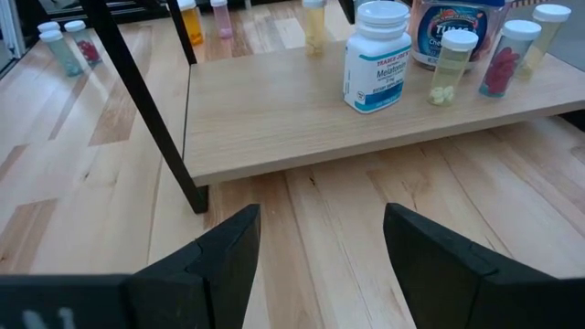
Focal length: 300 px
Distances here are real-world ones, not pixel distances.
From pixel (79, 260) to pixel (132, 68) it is 0.17 meters.
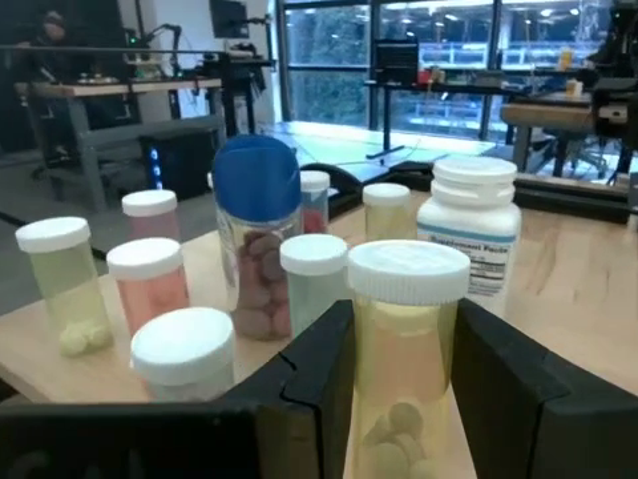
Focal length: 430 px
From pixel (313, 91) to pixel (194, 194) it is 2.03 meters.
